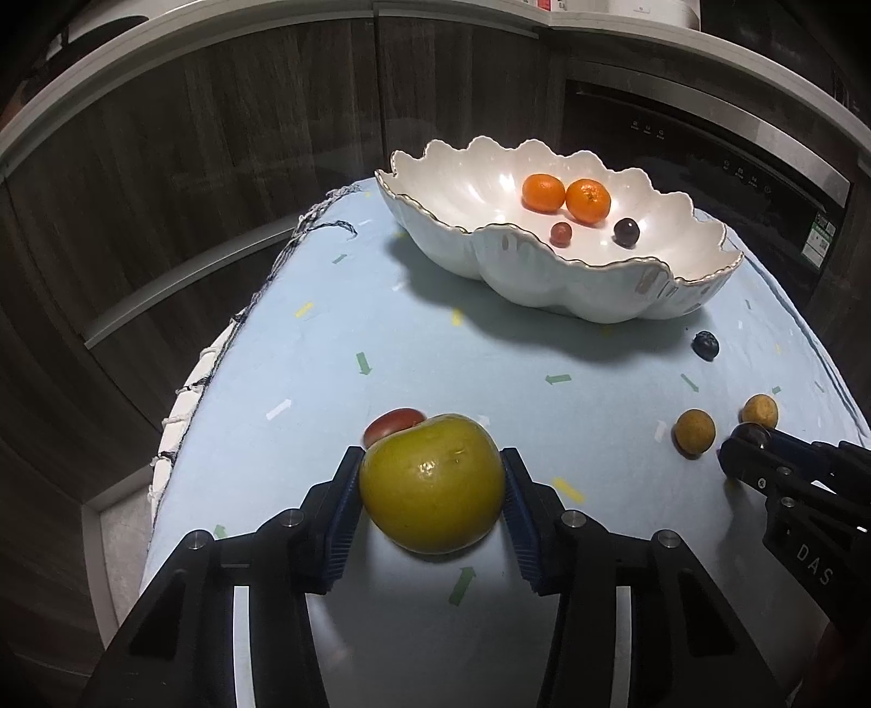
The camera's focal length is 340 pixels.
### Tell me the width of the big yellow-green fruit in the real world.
about 4.4 cm

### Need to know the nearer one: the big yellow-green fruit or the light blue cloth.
the big yellow-green fruit

